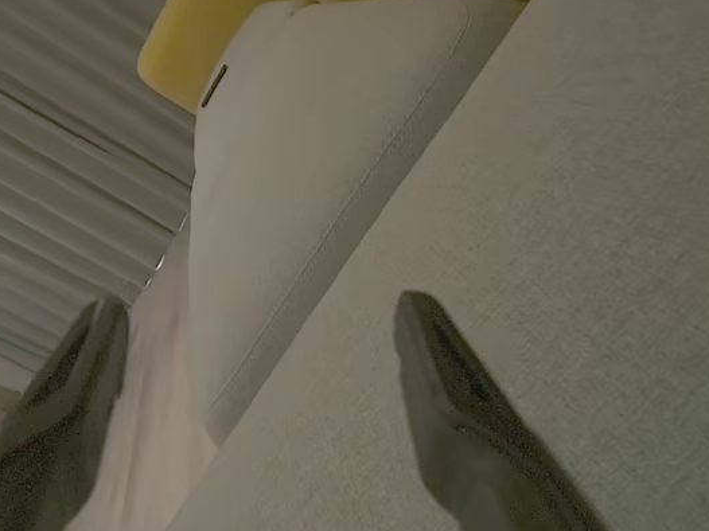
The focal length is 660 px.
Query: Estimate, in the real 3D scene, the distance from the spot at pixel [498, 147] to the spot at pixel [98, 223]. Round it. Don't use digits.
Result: three hundred seventy-nine centimetres
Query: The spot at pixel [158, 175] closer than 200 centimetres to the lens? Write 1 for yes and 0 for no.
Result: 0
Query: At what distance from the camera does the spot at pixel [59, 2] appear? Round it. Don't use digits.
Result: three hundred thirty-four centimetres
